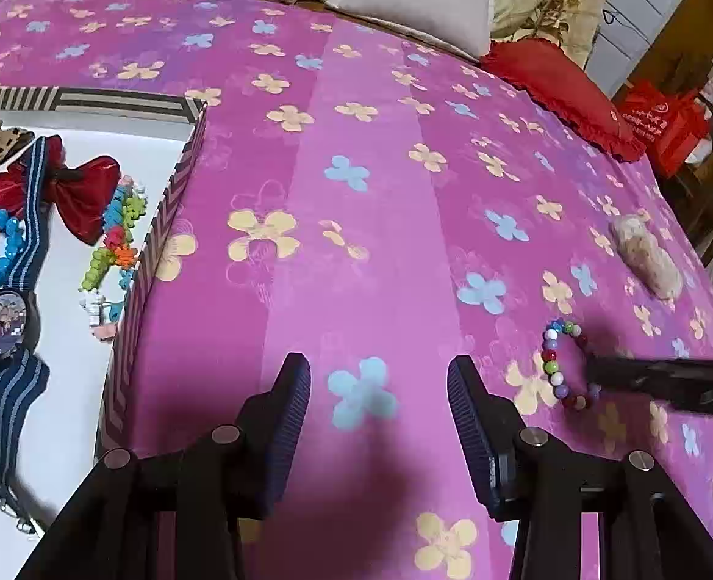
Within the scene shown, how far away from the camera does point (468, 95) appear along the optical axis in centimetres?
47.1

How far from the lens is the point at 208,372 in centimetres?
16.2

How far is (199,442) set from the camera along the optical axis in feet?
0.251

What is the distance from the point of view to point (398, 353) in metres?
0.202

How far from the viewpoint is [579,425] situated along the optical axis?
0.694 ft

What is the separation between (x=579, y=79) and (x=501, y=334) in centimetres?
74.5

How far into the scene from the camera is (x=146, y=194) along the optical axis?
200 mm

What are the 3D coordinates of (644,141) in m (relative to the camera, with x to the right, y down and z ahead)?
(0.956, -0.489, 0.905)

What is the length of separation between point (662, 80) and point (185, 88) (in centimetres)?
160.3

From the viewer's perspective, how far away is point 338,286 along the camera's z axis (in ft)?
0.699

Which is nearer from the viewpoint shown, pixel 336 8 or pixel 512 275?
pixel 512 275

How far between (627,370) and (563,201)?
10.67 inches

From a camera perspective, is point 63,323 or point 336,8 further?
point 336,8

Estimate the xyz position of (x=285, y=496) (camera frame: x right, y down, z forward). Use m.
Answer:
(-0.031, 0.088, 0.143)

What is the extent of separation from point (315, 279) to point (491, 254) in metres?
0.145

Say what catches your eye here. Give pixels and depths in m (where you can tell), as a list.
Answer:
- red bow (82, 195): 0.167 m
- watch (3, 325)
- red cushion (565, 90): 0.606 m
- pink flowered bedsheet (382, 120): 0.339 m
- striped box (180, 181)
- multicoloured bead bracelet (553, 365)

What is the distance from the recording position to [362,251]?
23.4 cm

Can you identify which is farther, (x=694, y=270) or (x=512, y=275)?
(x=694, y=270)
